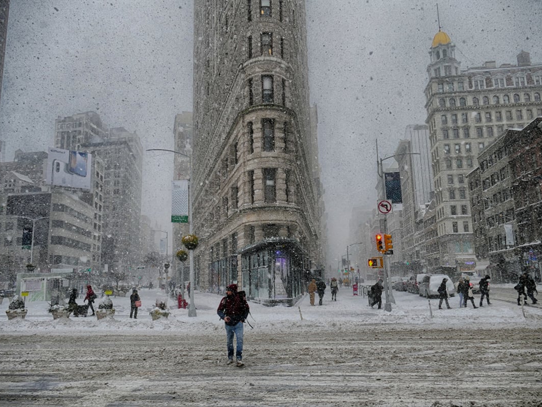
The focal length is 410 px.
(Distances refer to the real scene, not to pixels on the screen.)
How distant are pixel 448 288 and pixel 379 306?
7680 mm

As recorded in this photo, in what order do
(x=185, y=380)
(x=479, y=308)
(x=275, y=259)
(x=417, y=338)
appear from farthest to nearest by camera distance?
(x=275, y=259), (x=479, y=308), (x=417, y=338), (x=185, y=380)

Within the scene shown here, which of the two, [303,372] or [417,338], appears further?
[417,338]

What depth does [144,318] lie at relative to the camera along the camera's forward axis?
65.3 ft

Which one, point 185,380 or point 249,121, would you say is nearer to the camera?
point 185,380

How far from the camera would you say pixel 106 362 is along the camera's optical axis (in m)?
9.08

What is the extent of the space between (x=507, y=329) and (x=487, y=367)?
6.70 m

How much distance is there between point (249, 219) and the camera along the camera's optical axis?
30.7m

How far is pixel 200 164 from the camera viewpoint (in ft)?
212

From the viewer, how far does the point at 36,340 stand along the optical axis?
13207mm

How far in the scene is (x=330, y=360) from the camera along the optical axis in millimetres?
8681

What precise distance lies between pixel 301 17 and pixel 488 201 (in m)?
42.0

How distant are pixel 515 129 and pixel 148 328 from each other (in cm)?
5869

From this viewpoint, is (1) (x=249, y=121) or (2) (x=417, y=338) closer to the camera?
(2) (x=417, y=338)

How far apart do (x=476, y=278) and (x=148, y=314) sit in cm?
3038

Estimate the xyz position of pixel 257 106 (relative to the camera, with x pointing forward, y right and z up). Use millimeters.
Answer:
(31770, -1036, 7572)

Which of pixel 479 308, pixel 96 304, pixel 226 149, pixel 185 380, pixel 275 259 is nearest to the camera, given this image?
pixel 185 380

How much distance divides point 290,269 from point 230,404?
69.8ft

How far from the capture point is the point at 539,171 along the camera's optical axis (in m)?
50.0

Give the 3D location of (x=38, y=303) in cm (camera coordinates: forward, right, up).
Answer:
(3452, -1970, -844)

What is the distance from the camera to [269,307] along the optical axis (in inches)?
1001

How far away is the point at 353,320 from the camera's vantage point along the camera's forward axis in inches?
689

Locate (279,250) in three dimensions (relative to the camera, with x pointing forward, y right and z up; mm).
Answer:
(25764, 544, -2973)
